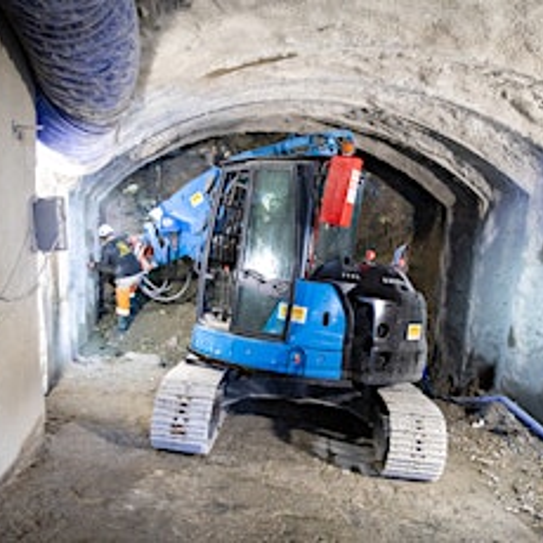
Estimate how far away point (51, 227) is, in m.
2.89
